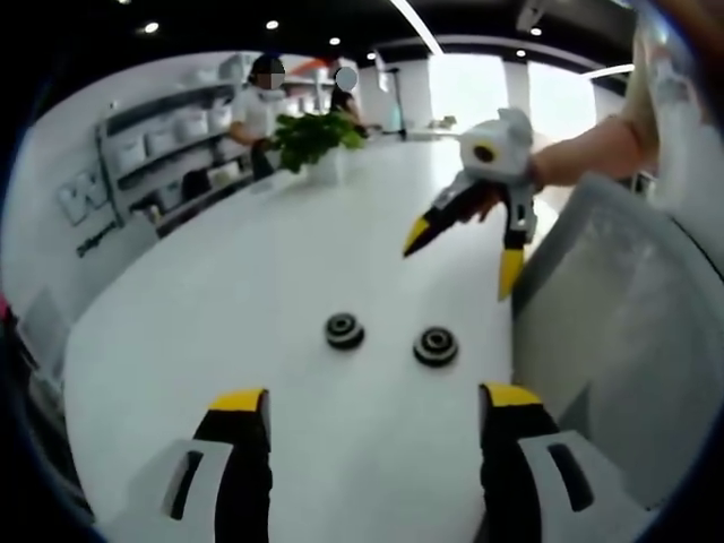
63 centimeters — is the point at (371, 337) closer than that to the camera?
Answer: Yes
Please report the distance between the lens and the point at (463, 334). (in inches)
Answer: 9.6
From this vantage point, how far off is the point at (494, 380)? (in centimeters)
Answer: 19.3
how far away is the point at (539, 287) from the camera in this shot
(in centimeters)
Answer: 27.2
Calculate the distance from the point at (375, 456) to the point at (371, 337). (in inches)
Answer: 5.1
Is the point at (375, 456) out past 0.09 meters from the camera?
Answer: Yes
